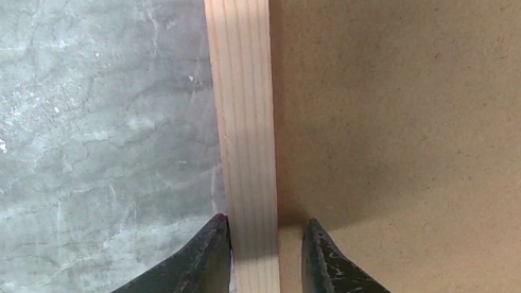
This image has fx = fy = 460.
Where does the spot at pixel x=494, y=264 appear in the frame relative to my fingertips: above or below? below
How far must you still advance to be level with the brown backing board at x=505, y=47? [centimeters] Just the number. 3.2
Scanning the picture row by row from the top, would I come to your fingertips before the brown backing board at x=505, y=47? no
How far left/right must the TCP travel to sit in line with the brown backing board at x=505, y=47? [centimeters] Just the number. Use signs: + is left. -7.0
